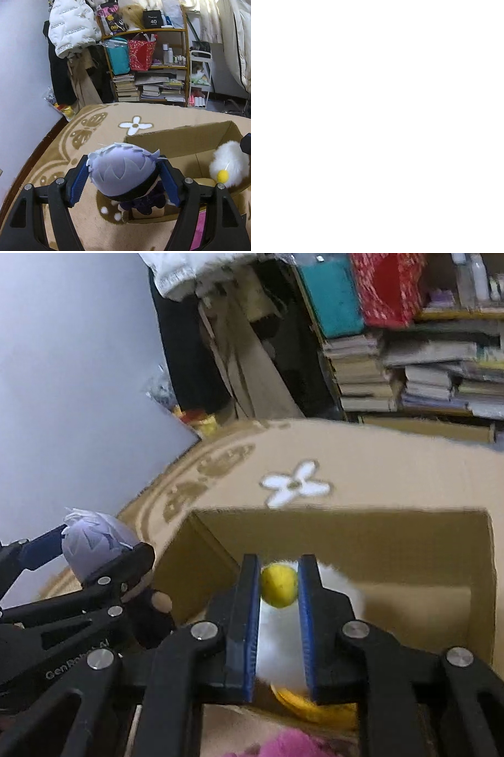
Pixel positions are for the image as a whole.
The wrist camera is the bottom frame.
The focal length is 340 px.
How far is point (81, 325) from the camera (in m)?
1.003
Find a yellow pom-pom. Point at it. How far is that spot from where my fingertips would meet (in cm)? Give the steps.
Where the fingertips would meet: pixel (279, 572), depth ≈ 12.9 cm
Yellow pom-pom: pixel (280, 581), depth ≈ 12.0 cm
Ahead = object depth − fingertip depth = 12.0 − 12.9 = -0.9 cm
Right of the fingertips ≈ 0.1 cm
Down from the fingertips ≈ 0.1 cm
Straight-line distance = √(ahead² + right² + down²) = √((-0.9)² + 0.1² + 0.1²) = 0.9 cm
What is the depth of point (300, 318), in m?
1.141
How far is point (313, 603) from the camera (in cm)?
9.3
